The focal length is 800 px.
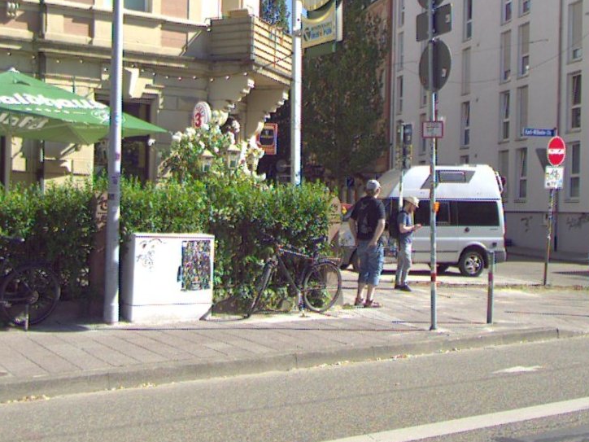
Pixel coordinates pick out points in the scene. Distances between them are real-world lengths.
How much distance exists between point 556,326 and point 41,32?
10349 millimetres

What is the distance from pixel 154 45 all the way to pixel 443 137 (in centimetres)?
3034

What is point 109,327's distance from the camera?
915 centimetres

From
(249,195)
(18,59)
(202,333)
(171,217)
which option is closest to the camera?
(202,333)

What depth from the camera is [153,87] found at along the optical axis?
16249 millimetres

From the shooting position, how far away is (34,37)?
14.6 metres

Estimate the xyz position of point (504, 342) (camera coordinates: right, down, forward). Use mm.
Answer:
(2347, 1316, 9316)

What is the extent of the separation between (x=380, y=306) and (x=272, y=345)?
3.39 metres

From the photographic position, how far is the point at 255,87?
18875 millimetres

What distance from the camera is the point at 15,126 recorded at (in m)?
12.5

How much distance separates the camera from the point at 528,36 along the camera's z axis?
1419 inches

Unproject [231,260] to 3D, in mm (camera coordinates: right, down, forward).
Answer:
(-876, 510, 10819)

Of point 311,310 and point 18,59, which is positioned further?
point 18,59

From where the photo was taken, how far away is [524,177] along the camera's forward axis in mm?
36334

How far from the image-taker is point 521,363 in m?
8.08

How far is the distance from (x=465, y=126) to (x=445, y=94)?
10.4ft

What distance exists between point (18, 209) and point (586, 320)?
7.85 metres

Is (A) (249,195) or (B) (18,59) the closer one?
(A) (249,195)

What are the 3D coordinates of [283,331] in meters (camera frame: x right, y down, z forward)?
(-0.14, 1.18, 8.96)

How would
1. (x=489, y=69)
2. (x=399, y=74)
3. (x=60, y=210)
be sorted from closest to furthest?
(x=60, y=210)
(x=489, y=69)
(x=399, y=74)

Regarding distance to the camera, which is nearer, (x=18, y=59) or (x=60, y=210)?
(x=60, y=210)

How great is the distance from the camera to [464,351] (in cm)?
875

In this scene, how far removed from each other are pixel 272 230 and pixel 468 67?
32908 mm
